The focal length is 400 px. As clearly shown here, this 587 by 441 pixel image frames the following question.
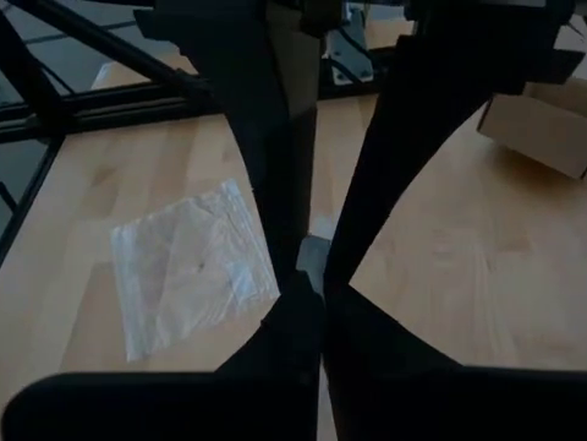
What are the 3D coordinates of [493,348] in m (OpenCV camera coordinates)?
(0.154, 0.099, 0.312)

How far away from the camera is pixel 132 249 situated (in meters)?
0.417

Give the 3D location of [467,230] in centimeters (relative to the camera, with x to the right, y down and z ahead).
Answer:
(16.2, 1.0, 37.8)

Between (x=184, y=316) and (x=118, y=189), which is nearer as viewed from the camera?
(x=184, y=316)

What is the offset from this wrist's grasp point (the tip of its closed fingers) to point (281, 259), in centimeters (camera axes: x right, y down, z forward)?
(-0.9, -0.8, 0.1)

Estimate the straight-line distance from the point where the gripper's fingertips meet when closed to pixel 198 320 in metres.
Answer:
0.274

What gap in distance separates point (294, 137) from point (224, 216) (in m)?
0.337

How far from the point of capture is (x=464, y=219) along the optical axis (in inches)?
15.18

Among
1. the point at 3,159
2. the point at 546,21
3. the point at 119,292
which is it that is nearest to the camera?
the point at 546,21

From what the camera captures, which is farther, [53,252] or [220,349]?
[53,252]

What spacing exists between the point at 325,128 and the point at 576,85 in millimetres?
258

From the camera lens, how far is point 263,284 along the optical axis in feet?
1.212

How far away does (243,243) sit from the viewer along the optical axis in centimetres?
40.0

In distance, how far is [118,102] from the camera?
0.567 m

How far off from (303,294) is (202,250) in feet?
1.079

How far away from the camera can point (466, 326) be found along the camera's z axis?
32.5 cm

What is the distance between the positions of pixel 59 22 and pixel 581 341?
593mm

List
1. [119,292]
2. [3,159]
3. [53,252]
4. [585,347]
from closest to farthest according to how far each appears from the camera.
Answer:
[585,347] < [119,292] < [53,252] < [3,159]

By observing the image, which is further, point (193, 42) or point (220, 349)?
point (220, 349)

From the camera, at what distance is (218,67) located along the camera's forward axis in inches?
3.27

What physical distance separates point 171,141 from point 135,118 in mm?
78

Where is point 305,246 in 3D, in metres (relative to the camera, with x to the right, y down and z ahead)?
(0.003, 0.007, 0.110)

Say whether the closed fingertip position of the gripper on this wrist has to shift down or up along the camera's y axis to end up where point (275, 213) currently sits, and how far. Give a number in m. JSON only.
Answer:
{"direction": "up", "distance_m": 0.021}

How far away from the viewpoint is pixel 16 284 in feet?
1.341

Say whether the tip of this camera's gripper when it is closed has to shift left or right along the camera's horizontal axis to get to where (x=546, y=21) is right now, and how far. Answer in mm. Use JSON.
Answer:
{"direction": "right", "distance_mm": 37}

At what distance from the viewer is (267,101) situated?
8.8 centimetres
